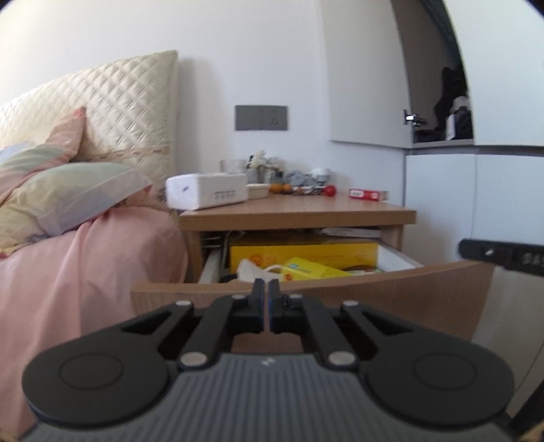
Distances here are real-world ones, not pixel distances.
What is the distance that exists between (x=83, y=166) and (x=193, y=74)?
521 millimetres

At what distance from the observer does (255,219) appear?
14.44 inches

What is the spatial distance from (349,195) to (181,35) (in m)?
0.79

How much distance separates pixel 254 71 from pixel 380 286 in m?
0.80

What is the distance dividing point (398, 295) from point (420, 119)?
3.021 feet

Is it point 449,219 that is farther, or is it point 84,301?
point 449,219

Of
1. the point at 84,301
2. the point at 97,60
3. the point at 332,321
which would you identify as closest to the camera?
the point at 332,321

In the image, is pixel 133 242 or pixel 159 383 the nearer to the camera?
pixel 159 383

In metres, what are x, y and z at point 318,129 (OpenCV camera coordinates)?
(0.163, -0.325, 0.796)

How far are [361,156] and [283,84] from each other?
1.213 ft

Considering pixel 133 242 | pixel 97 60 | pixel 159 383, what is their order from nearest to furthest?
pixel 159 383, pixel 133 242, pixel 97 60

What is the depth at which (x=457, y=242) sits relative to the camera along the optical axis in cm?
60.7

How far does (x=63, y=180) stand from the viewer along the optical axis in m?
0.31

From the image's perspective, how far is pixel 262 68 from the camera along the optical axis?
727 mm

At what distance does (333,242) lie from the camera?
42.9 cm

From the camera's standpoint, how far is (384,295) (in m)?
0.17

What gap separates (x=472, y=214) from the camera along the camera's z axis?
54.1 cm

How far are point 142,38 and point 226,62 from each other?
348 millimetres

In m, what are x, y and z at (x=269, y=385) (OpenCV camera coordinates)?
(0.000, 0.037, 0.050)

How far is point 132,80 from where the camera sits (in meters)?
0.56

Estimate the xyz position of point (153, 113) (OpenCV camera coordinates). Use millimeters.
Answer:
(-325, -316, 599)

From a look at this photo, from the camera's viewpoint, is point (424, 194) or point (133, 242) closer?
point (133, 242)

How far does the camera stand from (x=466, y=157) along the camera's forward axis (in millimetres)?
540
